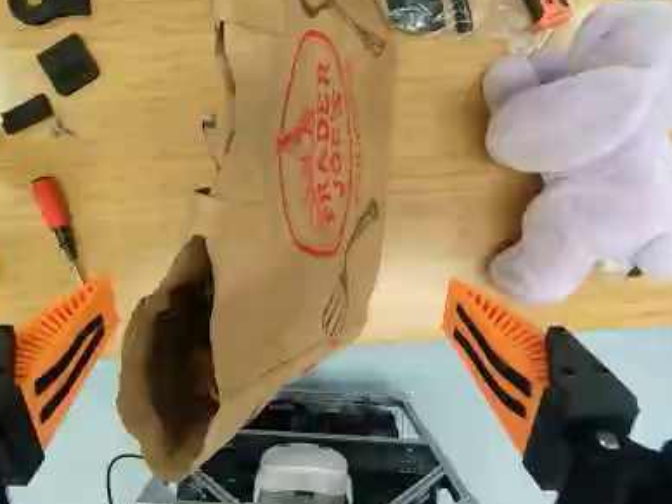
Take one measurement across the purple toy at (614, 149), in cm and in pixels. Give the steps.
True size ≈ 25.3 cm
Edges: (611, 3), (618, 266)
Size in pixels = √((618 - 611)² + (266 - 3)²) = 263 px
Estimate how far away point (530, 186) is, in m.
0.508
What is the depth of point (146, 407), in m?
0.235
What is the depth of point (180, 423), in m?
0.248
